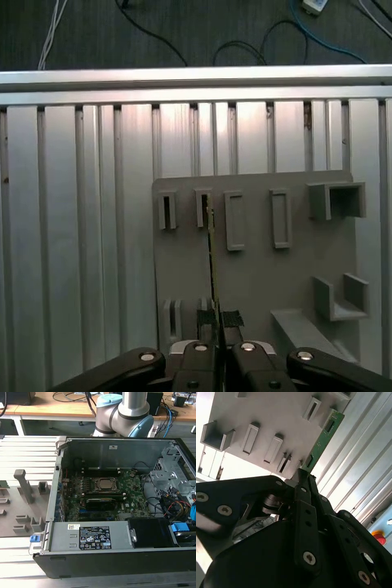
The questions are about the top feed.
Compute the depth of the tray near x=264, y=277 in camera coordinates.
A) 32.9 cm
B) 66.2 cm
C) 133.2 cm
A) 32.9 cm
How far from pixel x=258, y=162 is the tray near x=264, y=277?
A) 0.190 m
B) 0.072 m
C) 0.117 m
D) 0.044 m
C) 0.117 m
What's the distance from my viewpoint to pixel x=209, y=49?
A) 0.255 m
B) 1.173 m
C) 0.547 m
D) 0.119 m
B) 1.173 m
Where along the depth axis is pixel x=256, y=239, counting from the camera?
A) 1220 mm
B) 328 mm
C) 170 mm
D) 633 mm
B) 328 mm
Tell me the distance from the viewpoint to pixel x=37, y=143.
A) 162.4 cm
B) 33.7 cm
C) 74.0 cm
B) 33.7 cm
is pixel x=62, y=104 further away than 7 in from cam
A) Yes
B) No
A) Yes
